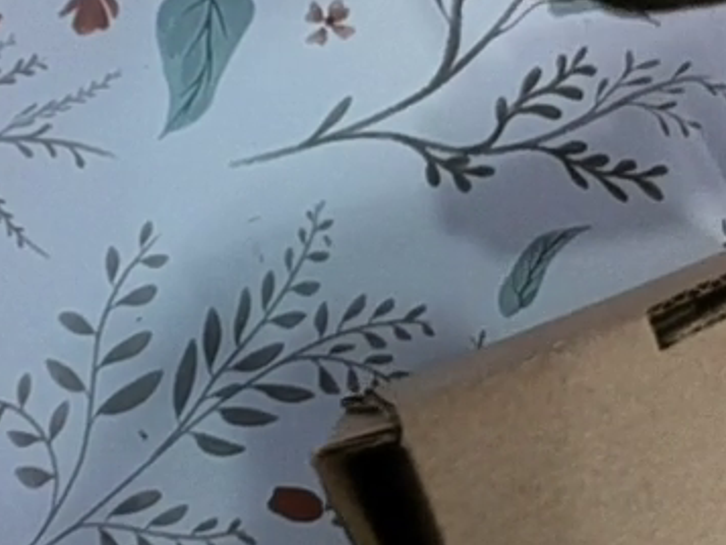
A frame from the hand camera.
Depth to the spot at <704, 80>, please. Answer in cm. approximately 14.3 cm
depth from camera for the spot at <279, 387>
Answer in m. approximately 0.120 m
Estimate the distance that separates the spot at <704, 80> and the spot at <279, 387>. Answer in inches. approximately 4.6 in
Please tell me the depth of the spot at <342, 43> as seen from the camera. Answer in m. approximately 0.133 m
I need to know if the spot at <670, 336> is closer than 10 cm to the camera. yes
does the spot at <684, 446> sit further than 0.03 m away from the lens yes
